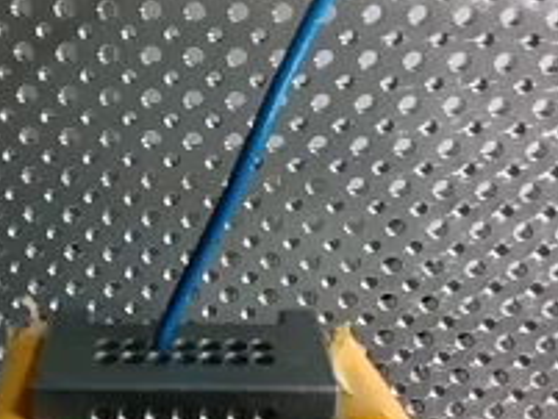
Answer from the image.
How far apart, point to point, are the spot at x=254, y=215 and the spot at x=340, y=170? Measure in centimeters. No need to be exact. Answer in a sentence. As the crow flies, the spot at x=254, y=215 to the spot at x=340, y=170 is 5cm.
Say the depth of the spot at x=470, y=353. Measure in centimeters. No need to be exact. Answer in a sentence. The distance between the lens and the spot at x=470, y=353 is 44cm.
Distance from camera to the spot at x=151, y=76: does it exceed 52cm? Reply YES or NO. NO
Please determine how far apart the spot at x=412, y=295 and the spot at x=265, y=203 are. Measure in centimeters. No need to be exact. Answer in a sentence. The straight-line distance between the spot at x=412, y=295 and the spot at x=265, y=203 is 9cm.
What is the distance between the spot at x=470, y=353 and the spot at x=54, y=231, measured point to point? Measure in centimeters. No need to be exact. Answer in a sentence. distance from the spot at x=470, y=353 to the spot at x=54, y=231 is roughly 22cm
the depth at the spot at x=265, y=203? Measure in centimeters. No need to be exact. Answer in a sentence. From where the picture was taken, the spot at x=265, y=203 is about 41cm away.
